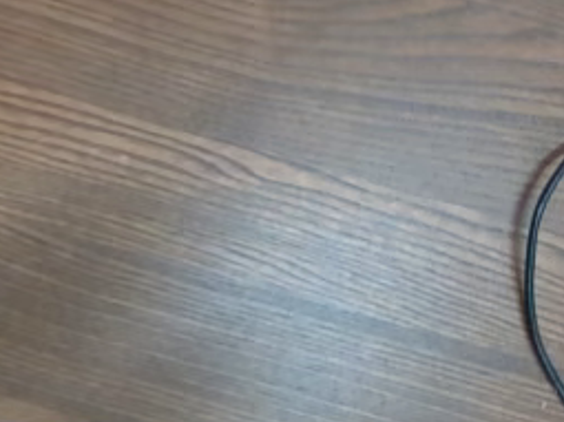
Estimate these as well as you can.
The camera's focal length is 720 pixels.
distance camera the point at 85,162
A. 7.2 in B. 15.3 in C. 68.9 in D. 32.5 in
B
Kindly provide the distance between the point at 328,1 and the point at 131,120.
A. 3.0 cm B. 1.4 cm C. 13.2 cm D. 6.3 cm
C
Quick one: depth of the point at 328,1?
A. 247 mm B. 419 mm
B
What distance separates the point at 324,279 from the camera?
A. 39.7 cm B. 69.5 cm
A
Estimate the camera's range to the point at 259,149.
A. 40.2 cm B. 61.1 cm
A
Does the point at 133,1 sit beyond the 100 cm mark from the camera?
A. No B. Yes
A
